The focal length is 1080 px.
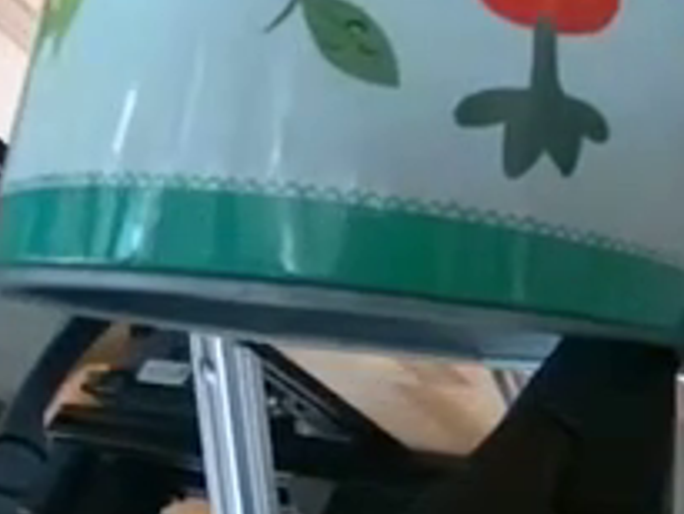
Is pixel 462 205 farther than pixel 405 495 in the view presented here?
No

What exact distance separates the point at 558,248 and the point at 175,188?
2.8cm

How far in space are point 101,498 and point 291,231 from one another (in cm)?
61.4

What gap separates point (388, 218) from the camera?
7.7cm

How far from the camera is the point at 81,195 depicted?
8.7cm

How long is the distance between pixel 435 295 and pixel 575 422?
14 millimetres

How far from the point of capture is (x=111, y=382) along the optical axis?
0.676 meters

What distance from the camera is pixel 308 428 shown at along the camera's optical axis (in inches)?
18.86

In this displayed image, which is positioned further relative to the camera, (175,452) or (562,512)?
(175,452)

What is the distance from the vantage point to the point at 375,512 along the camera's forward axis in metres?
0.494

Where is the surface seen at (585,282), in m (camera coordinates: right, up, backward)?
(0.018, -0.002, -0.078)

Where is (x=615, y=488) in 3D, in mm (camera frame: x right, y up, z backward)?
(15, -13, -61)

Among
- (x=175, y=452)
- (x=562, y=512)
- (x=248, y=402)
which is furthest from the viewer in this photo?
(x=175, y=452)

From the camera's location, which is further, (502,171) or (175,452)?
(175,452)

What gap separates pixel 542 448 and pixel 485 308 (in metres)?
0.013

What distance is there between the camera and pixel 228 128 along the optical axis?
81 millimetres

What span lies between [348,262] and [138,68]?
23 millimetres

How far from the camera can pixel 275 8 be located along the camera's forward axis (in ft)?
0.264

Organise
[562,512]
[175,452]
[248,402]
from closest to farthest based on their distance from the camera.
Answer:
[562,512] < [248,402] < [175,452]

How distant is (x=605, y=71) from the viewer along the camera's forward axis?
8.0 cm

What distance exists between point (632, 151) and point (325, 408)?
1.310ft

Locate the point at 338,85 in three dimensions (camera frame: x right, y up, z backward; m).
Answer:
(0.000, 0.012, -0.079)

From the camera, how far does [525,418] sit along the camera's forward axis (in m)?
0.071
